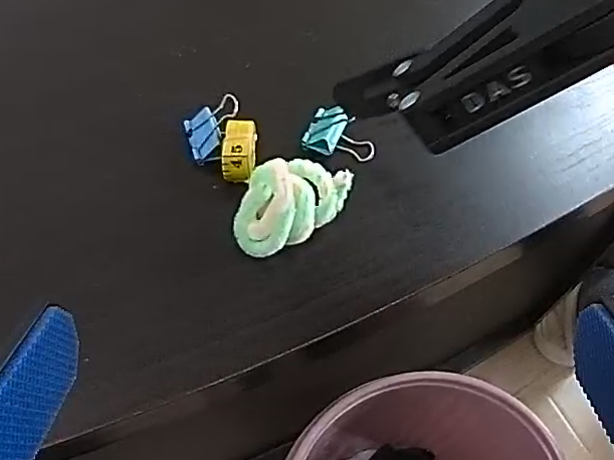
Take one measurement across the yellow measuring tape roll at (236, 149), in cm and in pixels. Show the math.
Actual size ≈ 3.0 cm
Edge pixels: (238, 119), (238, 183)
Size in pixels = 183 - 119 = 64 px
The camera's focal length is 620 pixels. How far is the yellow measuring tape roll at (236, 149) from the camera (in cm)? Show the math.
Distance from the camera = focal length × actual size / size in pixels = 620 × 3.0 / 64 = 29.1 cm
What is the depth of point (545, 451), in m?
0.386
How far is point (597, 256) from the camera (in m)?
0.523
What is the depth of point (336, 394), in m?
0.440
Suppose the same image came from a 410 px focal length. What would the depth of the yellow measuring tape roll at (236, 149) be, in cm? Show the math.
Distance from the camera = focal length × actual size / size in pixels = 410 × 3.0 / 64 = 19.2 cm
